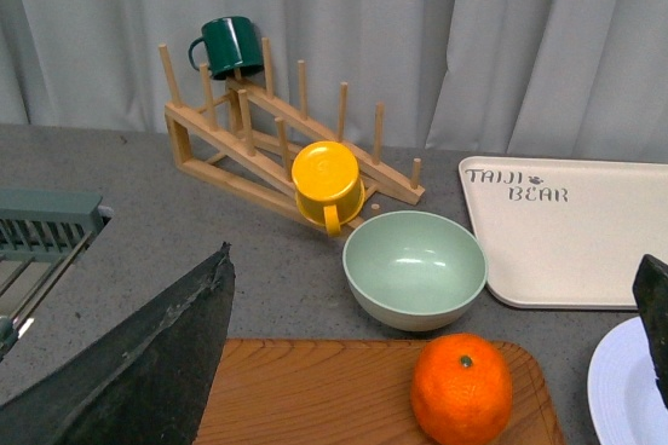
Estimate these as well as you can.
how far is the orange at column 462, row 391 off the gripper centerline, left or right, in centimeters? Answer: 4.1 cm right.
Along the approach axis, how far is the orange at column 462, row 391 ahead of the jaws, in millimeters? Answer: Around 131 mm.
